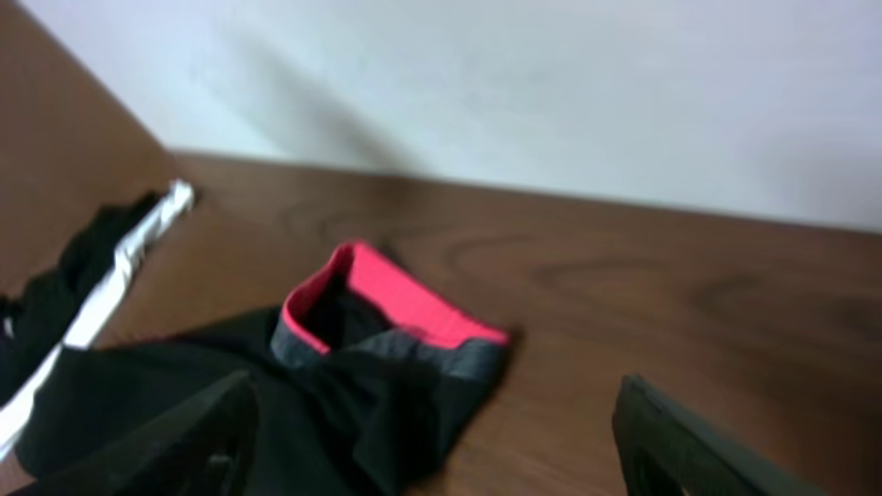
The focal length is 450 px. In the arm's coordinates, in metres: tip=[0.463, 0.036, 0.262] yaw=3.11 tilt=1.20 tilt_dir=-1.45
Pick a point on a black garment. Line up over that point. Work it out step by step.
Black garment: pixel (368, 407)
Where the gripper would land: below the image
Offset right in the image ≈ -0.148 m
Offset up in the image ≈ 0.109 m
Image right, in the arm's axes = (cos(yaw), sin(yaw)) = (cos(3.11), sin(3.11)) = (-1.000, 0.032)
Image up, in the arm's axes = (-sin(yaw), cos(yaw)) = (-0.032, -1.000)
Move = offset right * image right + offset up * image up = -0.148 * (-1.000, 0.032) + 0.109 * (-0.032, -1.000) = (0.145, -0.114) m
New position = tip + move = (0.463, 0.036) + (0.145, -0.114) = (0.608, -0.078) m
Distance to move = sqrt(0.145^2 + (-0.114)^2) = 0.184 m
Lined up already (within 0.02 m)? 0.184 >= 0.02, so no
